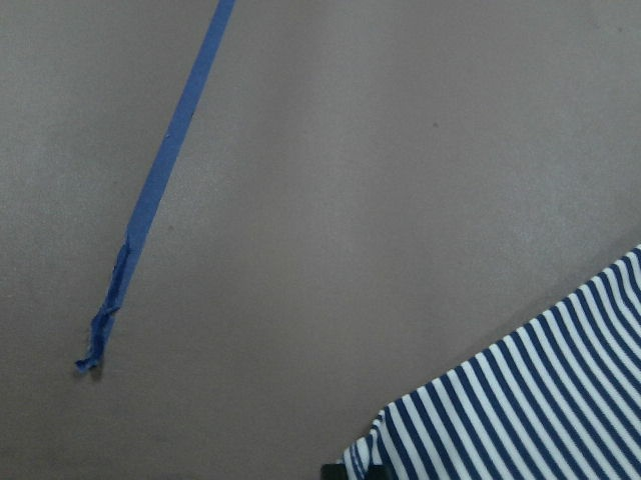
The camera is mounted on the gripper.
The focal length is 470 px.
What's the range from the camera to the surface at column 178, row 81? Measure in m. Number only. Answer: 0.237
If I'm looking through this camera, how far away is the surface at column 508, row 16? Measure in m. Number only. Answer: 0.257
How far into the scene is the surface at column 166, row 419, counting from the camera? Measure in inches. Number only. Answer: 6.5
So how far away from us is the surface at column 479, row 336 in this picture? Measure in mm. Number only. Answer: 179
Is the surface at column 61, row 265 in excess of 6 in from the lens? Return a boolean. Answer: True
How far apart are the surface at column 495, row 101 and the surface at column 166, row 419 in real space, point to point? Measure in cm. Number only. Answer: 20.4
